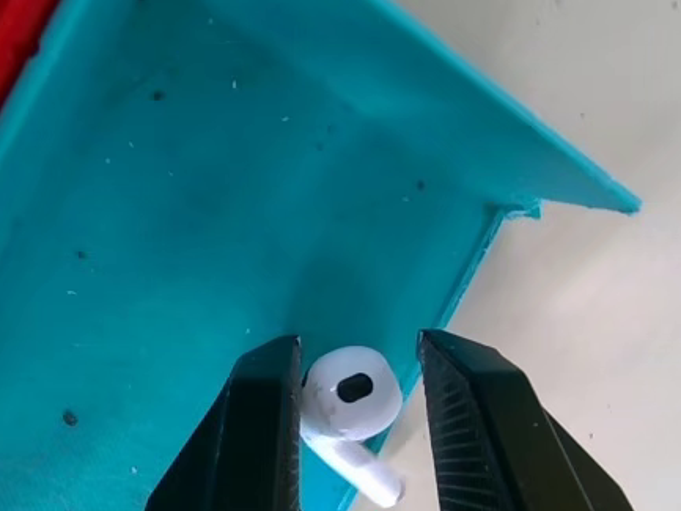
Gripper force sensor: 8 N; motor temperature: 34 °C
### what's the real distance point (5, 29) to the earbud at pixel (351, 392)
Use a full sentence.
The vector from point (5, 29) to the earbud at pixel (351, 392) has a length of 6.8 centimetres.

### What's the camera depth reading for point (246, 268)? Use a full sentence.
The distance from the camera to point (246, 268) is 11.0 centimetres.

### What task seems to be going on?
Picking up or placing an earbud

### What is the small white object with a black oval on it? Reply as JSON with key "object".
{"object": "earbud"}

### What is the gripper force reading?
The gripper force sensor reads 8 N.

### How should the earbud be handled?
Grip it gently so its plastic shell and stem aren't scratched or cracked.

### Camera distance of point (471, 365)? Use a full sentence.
The depth of point (471, 365) is 8.0 centimetres.

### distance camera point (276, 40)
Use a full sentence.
The image puts point (276, 40) at a depth of 10.1 centimetres.

